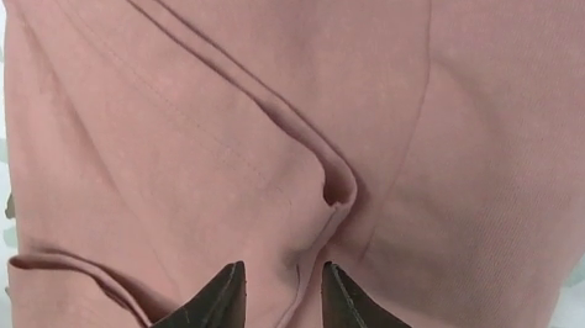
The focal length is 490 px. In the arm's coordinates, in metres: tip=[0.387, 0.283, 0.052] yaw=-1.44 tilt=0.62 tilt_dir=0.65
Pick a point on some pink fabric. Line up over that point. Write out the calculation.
Pink fabric: pixel (415, 99)
Spot straight below the gripper: (300, 252)
Error right in the picture ≈ 0.033 m
Error up in the picture ≈ 0.051 m
Picture right, in the arm's axes = (cos(yaw), sin(yaw)) = (cos(-1.44), sin(-1.44)) = (0.130, -0.991)
Picture up, in the arm's axes = (-sin(yaw), cos(yaw)) = (0.991, 0.130)
Move = error right × picture right + error up × picture up = 0.033 × (0.130, -0.991) + 0.051 × (0.991, 0.130) = (0.055, -0.026) m
Goal = tip + move = (0.387, 0.283) + (0.055, -0.026) = (0.442, 0.257) m
Distance to move = √(0.055² + (-0.026)²) = 0.061 m
Lined up before moving (within 0.02 m)? 0.061 ≥ 0.02, so no
